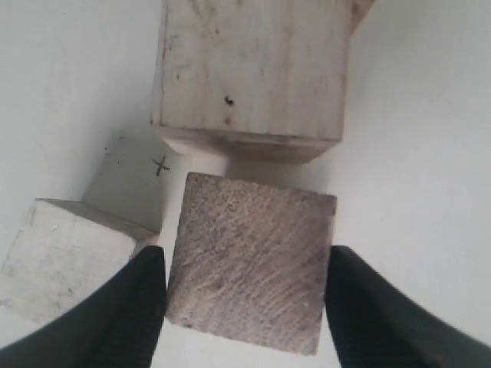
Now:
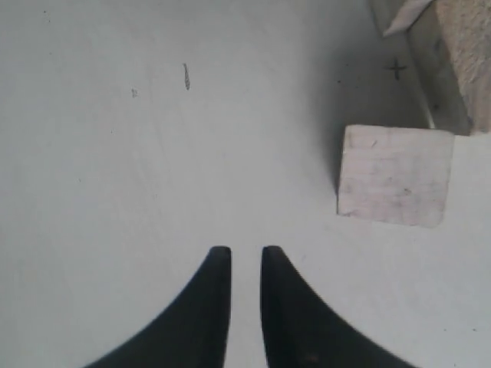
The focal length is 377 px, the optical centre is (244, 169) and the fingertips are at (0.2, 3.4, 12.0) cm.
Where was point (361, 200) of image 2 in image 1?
[19, 290]
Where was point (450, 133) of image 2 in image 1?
[133, 241]
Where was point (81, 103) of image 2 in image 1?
out of view
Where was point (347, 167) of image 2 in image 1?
[18, 246]
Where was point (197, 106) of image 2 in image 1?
out of view
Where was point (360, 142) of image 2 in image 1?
[42, 221]
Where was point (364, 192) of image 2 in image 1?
[26, 280]
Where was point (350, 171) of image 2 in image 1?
[20, 252]
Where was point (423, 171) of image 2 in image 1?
[93, 273]
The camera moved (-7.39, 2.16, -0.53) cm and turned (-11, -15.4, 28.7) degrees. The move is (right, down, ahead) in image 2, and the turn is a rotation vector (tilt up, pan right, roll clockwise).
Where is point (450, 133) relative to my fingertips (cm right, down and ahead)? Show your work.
Same point in image 1: (133, 241)
Lens distortion: small
Without the rotation = (133, 241) rotated by (11, 15.4, -28.7) degrees = (263, 187)
Disparity in x = 263 − 450 = -187 px
Pixels from centre = 263 − 244 = 19 px
Depth = (focal length × move right − pixels from centre × move ahead) / disparity = (377 × (-7.39) − 19 × (-0.53)) / (-187) = (-2786.03 − (-10.07)) / (-187) = -2775.96 / (-187) = 14.8 cm
Right of the camera = (x − centre x) × depth / focal length = (450 − 244) × 14.8 / 377 = 8.1 cm
Down from the camera = (y − centre y) × depth / focal length = (133 − 169) × 14.8 / 377 = -1.4 cm
From the fingertips = (right, down, depth) − fingertips = (8.1, -1.4, 14.8) − (0.2, 3.4, 12.0) = (7.9, -4.8, 2.8) cm
Would the fingertips close on that exact spot? no
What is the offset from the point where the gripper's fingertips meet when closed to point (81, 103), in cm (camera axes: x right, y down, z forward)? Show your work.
Same point in image 1: out of view, so can't triangulate
Depth by eye ≈ 22.5 cm
Right of the camera = (x − centre x) × depth / focal length = (81 − 244) × 22.5 / 377 = -9.7 cm
Down from the camera = (y − centre y) × depth / focal length = (103 − 169) × 22.5 / 377 = -3.9 cm
From the fingertips = (right, down, depth) − fingertips = (-9.7, -3.9, 22.5) − (0.2, 3.4, 12.0) = (-9.9, -7.3, 10.5) cm
Would the fingertips close on that exact spot? no
